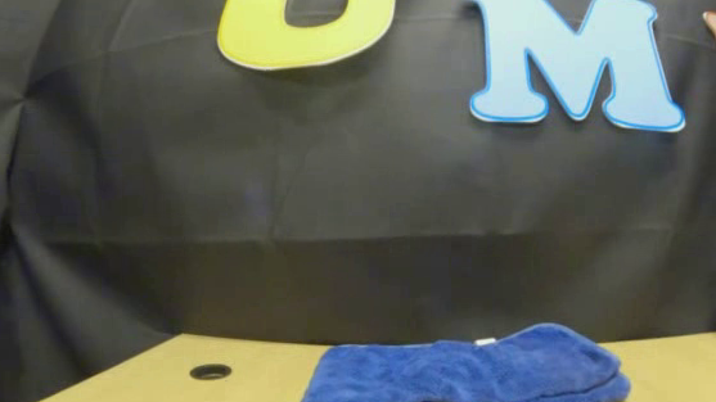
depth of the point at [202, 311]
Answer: 64.6 cm.
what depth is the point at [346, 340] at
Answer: 60.7 cm.
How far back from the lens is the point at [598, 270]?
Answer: 56.4 cm.
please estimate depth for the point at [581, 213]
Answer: 57.6 cm.
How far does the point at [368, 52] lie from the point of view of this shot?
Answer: 63.6 cm.
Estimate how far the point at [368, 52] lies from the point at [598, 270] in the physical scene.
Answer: 54.7 cm.
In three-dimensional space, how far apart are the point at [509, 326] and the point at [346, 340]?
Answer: 25.9 cm.
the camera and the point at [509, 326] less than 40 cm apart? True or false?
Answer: False.
